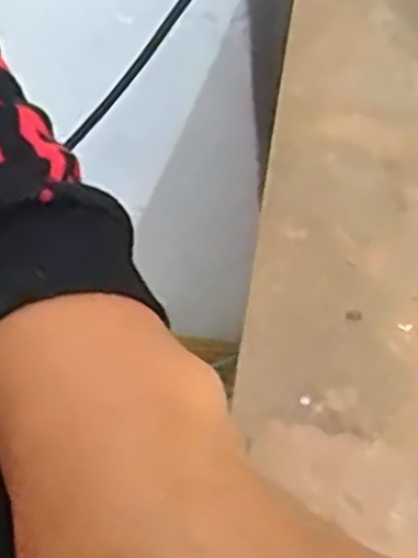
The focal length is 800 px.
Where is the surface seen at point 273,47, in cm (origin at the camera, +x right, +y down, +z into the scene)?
(6.0, -21.0, 72.8)

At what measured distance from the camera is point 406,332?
0.839ft

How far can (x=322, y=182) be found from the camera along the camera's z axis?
1.002ft

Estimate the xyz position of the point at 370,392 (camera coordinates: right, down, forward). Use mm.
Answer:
(50, 35, 243)

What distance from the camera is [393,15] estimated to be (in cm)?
37.4

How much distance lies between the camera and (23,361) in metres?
0.19

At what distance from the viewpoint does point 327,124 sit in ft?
1.06

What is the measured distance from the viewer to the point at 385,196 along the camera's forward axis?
0.30 metres

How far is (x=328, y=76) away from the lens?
0.34 meters

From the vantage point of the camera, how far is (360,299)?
0.27m

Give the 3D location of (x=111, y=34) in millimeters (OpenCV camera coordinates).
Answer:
(-79, -202, 680)

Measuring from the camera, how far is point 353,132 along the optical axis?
0.32m
